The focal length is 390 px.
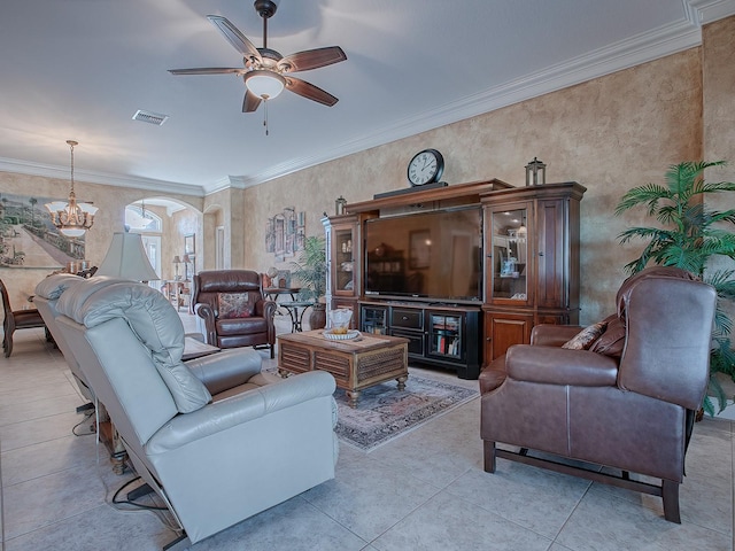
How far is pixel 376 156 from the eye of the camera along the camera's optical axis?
5574 millimetres

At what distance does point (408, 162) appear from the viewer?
204 inches

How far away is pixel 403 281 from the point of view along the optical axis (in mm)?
4703

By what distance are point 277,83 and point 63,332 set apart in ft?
6.85

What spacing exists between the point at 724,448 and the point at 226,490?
2818mm

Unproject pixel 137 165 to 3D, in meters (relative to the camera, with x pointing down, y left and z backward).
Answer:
(-2.00, 4.19, -7.17)

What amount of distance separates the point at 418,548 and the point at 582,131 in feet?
12.4

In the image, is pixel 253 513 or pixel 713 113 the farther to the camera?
pixel 713 113

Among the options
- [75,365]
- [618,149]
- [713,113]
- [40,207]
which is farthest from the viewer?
[40,207]

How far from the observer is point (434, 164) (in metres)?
4.65

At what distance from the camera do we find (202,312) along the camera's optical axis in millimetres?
4508

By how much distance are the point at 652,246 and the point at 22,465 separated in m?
4.27

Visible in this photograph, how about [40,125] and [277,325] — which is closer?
[40,125]

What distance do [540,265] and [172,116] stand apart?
4633 millimetres

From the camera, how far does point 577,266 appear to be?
363 cm

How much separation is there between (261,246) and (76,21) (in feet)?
16.4

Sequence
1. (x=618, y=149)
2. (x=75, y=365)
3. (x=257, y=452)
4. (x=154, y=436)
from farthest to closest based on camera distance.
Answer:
(x=618, y=149) → (x=75, y=365) → (x=257, y=452) → (x=154, y=436)

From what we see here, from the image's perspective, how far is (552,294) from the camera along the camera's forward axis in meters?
3.50

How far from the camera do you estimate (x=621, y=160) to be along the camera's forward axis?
3.53 metres

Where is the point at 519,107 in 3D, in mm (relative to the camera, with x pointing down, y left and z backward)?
(-1771, -1602, -4148)

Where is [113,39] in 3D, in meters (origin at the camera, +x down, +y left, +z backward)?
(-1.96, 2.12, -3.28)

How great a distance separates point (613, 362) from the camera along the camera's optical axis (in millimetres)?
1745

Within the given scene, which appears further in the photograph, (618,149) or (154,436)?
(618,149)
